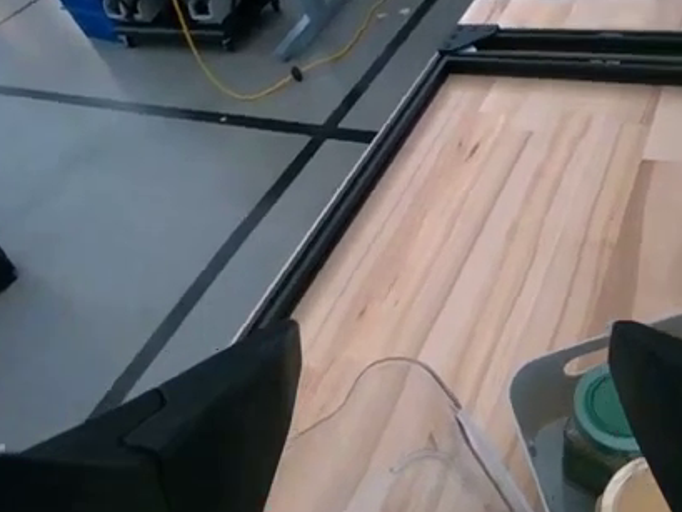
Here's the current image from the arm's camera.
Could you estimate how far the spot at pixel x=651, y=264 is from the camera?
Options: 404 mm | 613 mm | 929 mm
404 mm

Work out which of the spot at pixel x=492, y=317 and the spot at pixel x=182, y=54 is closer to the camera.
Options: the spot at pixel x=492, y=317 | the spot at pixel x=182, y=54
the spot at pixel x=492, y=317

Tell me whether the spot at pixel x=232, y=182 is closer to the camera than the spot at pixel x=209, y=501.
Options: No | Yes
No

